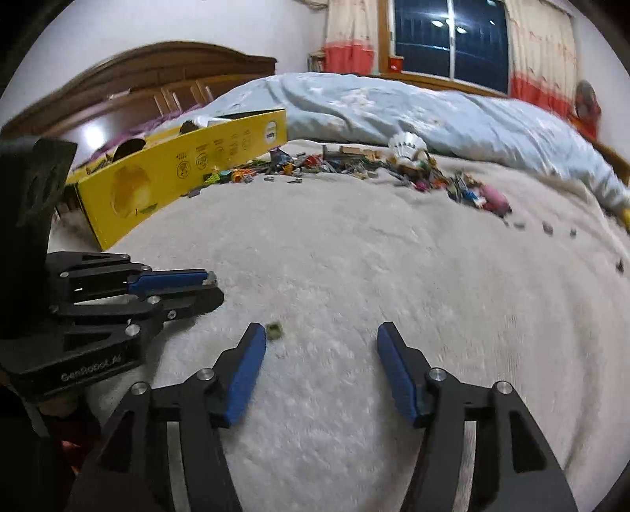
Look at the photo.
### Find the depth of the white shuttlecock seen at (408, 148). Tell me briefly.
Around 0.340 metres.

### Estimate the distance from the camera to the tiny olive brick seen at (275, 330). Answer in a sentence.
I'd say 0.125 metres.

### between point (188, 355) and point (296, 448) which is further from camera
Tell me briefly.
point (188, 355)

### Would you say point (315, 137) or point (241, 371) is farther from the camera? Answer in a sentence.
Point (315, 137) lies farther out.

### At what distance from the camera does point (445, 270) appear? Answer in a sentence.
It's about 0.153 metres away.

### Say whether point (486, 285) is located less than 0.3 metres from the camera that shot this. Answer yes or no.
Yes.

### Along the viewing direction, how far away is point (190, 277)? Tell me briefly.
0.147 metres, roughly.

